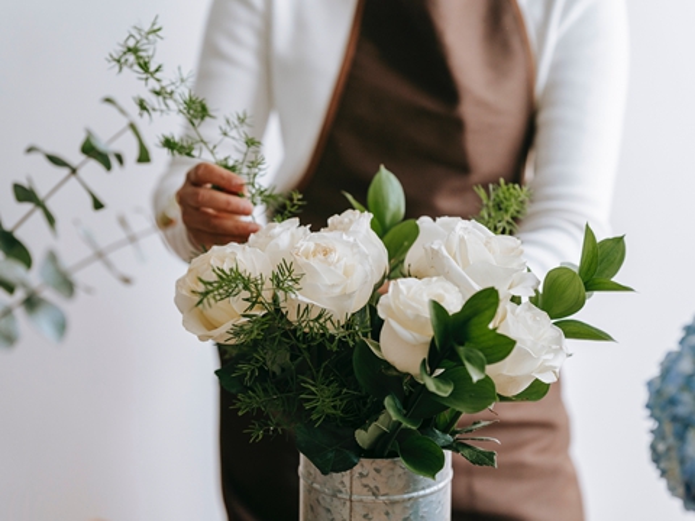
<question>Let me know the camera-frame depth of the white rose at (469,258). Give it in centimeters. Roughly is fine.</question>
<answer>91 cm</answer>
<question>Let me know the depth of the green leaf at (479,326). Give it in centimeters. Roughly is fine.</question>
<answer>86 cm</answer>
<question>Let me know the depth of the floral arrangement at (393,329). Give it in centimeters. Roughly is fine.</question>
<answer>88 cm</answer>
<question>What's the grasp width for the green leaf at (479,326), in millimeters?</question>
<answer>35 mm</answer>
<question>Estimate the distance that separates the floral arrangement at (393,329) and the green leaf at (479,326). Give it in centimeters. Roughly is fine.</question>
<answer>7 cm</answer>
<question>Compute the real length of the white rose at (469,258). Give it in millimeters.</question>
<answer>98 mm</answer>
